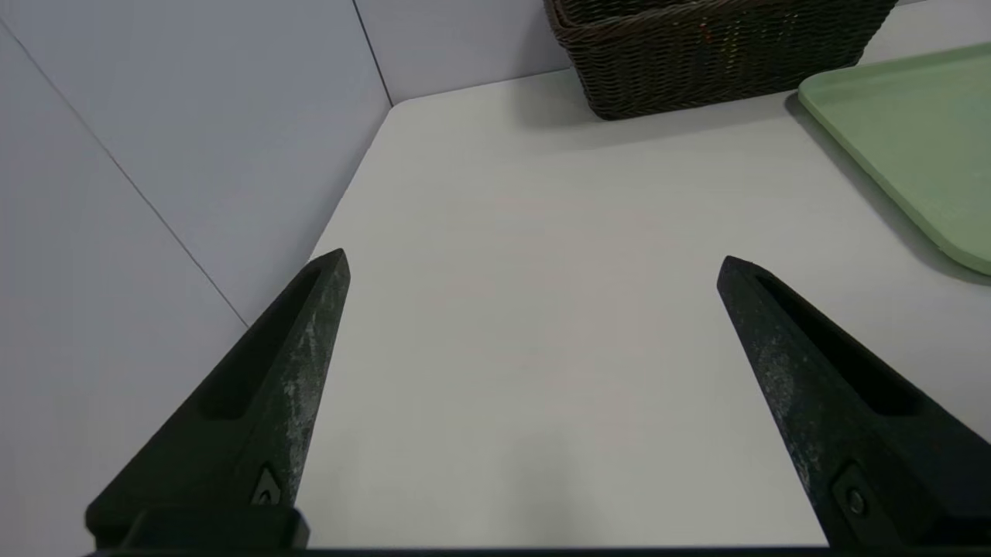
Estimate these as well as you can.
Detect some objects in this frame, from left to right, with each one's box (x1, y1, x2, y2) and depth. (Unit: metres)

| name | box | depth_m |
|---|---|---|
| brown wicker basket | [544, 0, 897, 120] | 0.422 |
| green tray | [799, 43, 991, 275] | 0.367 |

